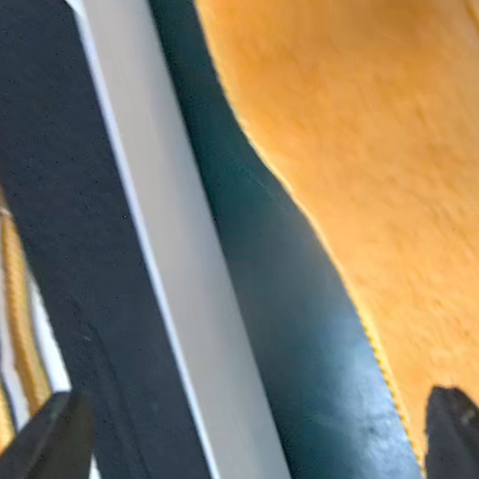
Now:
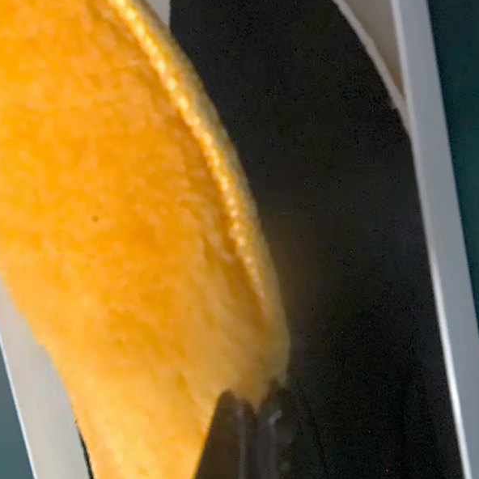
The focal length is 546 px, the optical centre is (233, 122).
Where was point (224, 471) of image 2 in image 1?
on the gripper
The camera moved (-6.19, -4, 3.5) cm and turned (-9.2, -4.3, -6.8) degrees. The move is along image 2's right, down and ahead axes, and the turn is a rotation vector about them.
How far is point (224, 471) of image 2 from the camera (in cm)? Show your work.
Same point in image 1: it moves with the camera, so can't triangulate
Estimated depth ≈ 7.4 cm
